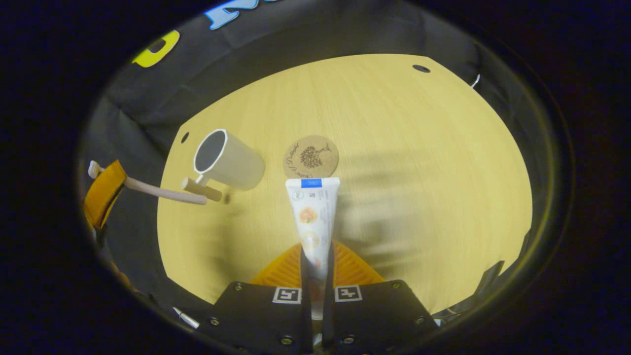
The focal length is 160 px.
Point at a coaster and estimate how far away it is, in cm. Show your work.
Location: (312, 156)
Edge pixels: (284, 157), (338, 157)
Size in pixels = 338 - 284 = 54 px
Actual size: about 9.0 cm
Depth = focal length * actual size / size in pixels = 160 * 9.0 / 54 = 26.7 cm
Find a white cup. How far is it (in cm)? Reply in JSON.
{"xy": [227, 161], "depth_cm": 18.6}
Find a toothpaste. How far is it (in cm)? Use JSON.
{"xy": [312, 193], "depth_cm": 11.5}
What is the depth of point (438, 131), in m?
0.202
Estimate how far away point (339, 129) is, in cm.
25.7
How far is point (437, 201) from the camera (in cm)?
17.5
